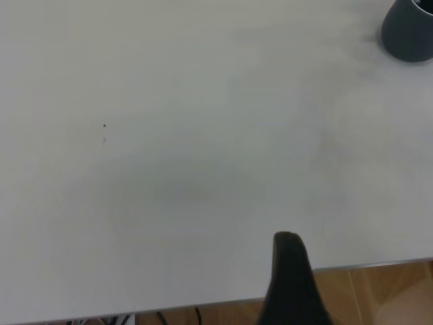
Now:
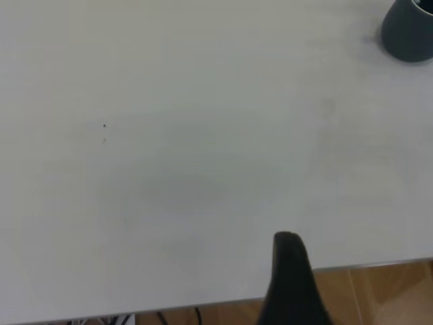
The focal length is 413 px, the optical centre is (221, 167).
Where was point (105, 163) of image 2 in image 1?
[105, 163]
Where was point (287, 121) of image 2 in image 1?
[287, 121]
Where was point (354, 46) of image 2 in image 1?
[354, 46]
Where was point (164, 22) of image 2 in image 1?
[163, 21]
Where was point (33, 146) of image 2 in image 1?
[32, 146]
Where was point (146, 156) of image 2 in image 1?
[146, 156]
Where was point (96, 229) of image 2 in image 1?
[95, 229]
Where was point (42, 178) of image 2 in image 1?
[42, 178]
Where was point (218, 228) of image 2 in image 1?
[217, 228]
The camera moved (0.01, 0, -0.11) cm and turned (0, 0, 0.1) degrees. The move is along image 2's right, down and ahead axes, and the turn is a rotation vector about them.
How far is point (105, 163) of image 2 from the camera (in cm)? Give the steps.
Match in image 1: (105, 163)
Lens distortion: small
Corrected for the turn = (105, 163) rotated by (0, 0, -0.1) degrees = (105, 163)
Parallax in x = 105 − 105 = 0 px, too small to triangulate
Depth by eye ≈ 51.8 cm
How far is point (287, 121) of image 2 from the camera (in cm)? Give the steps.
Match in image 1: (287, 121)
Lens distortion: small
Corrected for the turn = (287, 121) rotated by (0, 0, -0.1) degrees = (287, 121)
Parallax in x = 287 − 287 = 0 px, too small to triangulate
Depth by eye ≈ 55.3 cm
